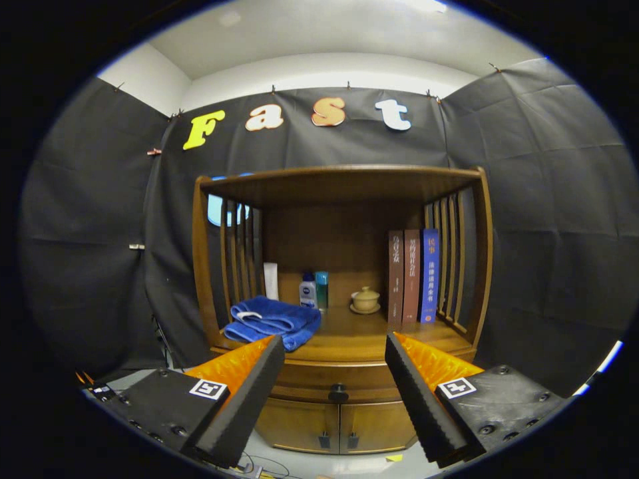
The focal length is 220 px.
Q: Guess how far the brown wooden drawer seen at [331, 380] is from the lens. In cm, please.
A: 31.9 cm
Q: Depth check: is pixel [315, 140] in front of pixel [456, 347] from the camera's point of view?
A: no
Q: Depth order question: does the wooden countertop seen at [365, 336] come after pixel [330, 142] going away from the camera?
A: no
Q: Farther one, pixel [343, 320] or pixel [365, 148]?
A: pixel [365, 148]
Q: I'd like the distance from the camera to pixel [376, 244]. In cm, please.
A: 67.6 cm
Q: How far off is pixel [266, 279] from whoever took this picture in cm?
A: 65.2 cm
